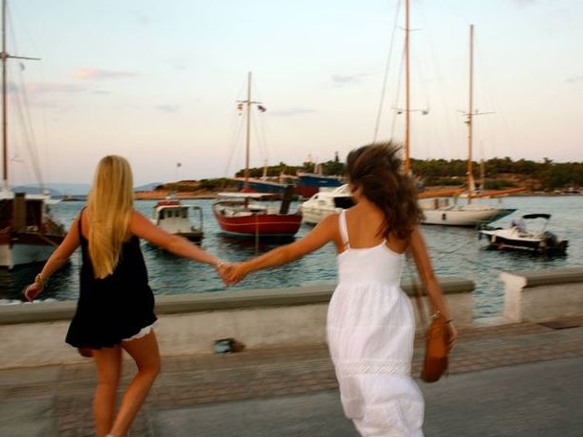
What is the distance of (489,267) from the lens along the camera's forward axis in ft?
104

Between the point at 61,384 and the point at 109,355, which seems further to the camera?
the point at 61,384

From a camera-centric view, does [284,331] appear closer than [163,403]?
No

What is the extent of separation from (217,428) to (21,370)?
6.93ft

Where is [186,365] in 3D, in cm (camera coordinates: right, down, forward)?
(-86, 120, 495)

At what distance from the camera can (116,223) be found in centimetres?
295

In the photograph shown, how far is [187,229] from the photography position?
43153 mm

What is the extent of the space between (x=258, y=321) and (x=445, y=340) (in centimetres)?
286

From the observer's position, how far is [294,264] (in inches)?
1386

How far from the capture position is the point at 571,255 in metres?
37.7

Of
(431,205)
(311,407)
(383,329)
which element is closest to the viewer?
(383,329)

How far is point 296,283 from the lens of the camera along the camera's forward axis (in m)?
29.0

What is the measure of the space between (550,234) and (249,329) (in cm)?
3463

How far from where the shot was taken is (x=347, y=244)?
105 inches

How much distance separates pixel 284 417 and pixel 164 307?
69.6 inches

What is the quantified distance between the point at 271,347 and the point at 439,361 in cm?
291

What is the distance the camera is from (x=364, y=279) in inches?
103

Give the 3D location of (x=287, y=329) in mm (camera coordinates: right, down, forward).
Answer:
(-39, 1004, 5507)

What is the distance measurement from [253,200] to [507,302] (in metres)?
60.9

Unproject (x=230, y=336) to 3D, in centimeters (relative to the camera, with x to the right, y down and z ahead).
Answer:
(-54, 104, 535)

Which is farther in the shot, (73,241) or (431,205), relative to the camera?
(431,205)

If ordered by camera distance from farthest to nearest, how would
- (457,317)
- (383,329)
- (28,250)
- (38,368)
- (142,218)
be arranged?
(28,250), (457,317), (38,368), (142,218), (383,329)

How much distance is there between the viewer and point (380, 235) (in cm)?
261
